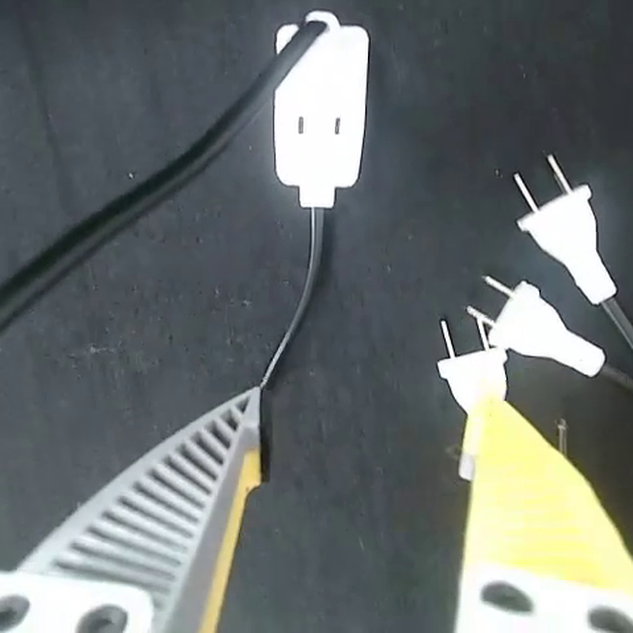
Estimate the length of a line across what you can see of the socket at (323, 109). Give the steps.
Real span ~ 2.9 cm
Opposite edges: (274, 107), (365, 112)
Apparent span = sqrt((365 - 274)**2 + (112 - 107)**2) = 91 px
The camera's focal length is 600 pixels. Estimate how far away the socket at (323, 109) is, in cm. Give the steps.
Depth = focal length * real span / apparent span = 600 * 2.9 / 91 = 19.1 cm
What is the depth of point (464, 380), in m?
0.21
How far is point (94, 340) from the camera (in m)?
0.23
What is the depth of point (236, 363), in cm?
22.5
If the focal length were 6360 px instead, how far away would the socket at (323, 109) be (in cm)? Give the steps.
Depth = focal length * real span / apparent span = 6360 * 2.9 / 91 = 202.7 cm
